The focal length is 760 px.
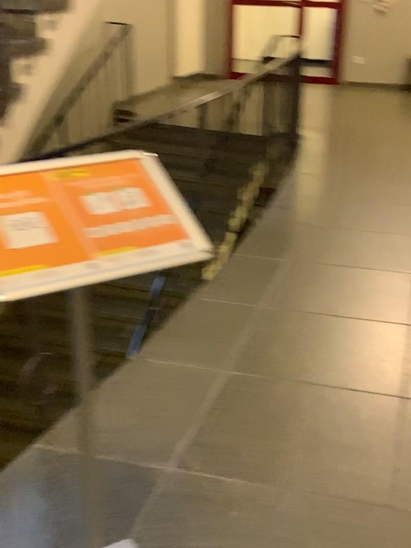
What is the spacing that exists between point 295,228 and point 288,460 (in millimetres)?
2408

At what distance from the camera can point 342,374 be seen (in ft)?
9.64

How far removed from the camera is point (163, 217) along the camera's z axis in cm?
153

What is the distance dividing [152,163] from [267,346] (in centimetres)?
167

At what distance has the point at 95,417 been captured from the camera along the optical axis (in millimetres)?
2625

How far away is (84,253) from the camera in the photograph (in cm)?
141

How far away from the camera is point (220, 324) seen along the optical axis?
335 cm

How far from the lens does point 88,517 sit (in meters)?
2.13

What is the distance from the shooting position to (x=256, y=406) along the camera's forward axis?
2.72 metres

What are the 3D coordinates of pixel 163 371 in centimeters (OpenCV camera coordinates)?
(-16, 38, 294)

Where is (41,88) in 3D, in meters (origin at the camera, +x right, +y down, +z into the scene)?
(-0.77, -0.88, 3.65)

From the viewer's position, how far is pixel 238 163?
15.4 ft

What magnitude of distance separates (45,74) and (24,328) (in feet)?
5.23

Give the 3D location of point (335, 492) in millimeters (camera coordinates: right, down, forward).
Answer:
(391, 659, 2252)

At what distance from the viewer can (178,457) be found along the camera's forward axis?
2421 mm
